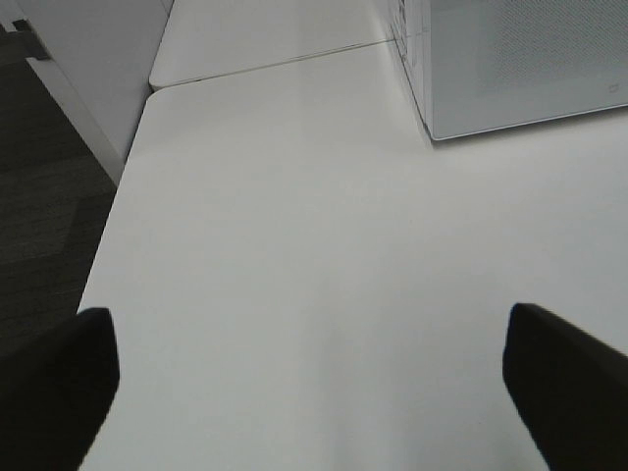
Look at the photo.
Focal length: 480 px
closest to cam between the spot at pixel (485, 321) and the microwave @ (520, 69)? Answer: spot at pixel (485, 321)
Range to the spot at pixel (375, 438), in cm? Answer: 35.0
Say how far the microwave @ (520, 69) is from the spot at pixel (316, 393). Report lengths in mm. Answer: 349
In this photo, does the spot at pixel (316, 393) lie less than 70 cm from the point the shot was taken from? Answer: yes
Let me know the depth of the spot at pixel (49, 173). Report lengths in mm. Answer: 2135
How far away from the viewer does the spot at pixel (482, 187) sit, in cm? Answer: 48.5
